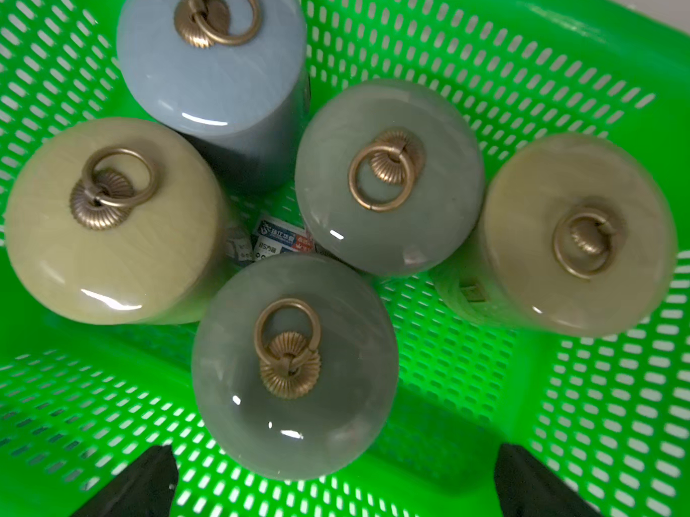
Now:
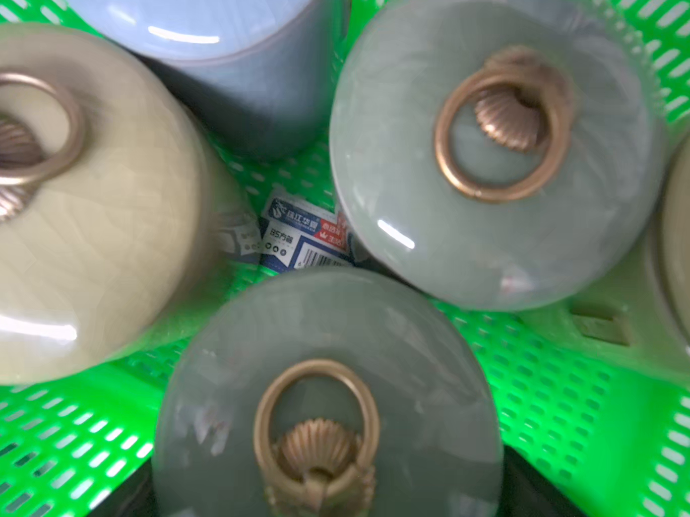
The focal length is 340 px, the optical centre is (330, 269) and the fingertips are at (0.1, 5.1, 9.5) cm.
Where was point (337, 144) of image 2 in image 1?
[299, 183]
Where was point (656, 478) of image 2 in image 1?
[542, 412]
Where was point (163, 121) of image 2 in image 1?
[198, 173]
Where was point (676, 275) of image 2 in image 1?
[492, 252]
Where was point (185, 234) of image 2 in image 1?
[211, 235]
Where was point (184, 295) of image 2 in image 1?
[208, 274]
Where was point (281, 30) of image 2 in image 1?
[264, 119]
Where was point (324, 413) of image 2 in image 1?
[291, 327]
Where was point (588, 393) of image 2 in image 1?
[497, 357]
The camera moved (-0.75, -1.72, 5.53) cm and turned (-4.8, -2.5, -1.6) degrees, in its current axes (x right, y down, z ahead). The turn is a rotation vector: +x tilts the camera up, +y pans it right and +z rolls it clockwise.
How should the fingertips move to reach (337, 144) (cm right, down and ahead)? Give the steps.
In image 1: (299, 183)
Lens distortion: small
Without the rotation = (299, 183) rotated by (4.8, 2.5, 1.6) degrees = (316, 152)
Shift in x = 316 − 337 = -21 px
Pixels from centre = 316 − 330 = -14 px
Depth = (focal length × move right − pixels from centre × move ahead) / shift = (340 × (-0.75) − (-14) × 5.53) / (-21) = (-255 − (-77.42)) / (-21) = -177.58 / (-21) = 8.5 cm
Right of the camera ≈ 0.2 cm
Down from the camera ≈ -2.9 cm
From the fingertips = (right, down, depth) − fingertips = (0.2, -2.9, 8.5) − (0.1, 5.1, 9.5) = (0.1, -8.0, -1.0) cm
If I closed now, would that point be between the fingertips? no
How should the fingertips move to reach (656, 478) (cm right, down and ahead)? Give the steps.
In image 1: (542, 412)
Lens distortion: small
Without the rotation = (542, 412) rotated by (4.8, 2.5, 1.6) degrees = (552, 389)
Shift in x = 552 − 656 = -104 px
Pixels from centre = 552 − 330 = 222 px
Depth = (focal length × move right − pixels from centre × move ahead) / shift = (340 × (-0.75) − 222 × 5.53) / (-104) = (-255 − 1227.66) / (-104) = -1482.66 / (-104) = 14.3 cm
Right of the camera ≈ 13.8 cm
Down from the camera ≈ 8.3 cm
From the fingertips = (right, down, depth) − fingertips = (13.8, 8.3, 14.3) − (0.1, 5.1, 9.5) = (13.7, 3.2, 4.8) cm
If I closed now, would that point be between the fingertips? no
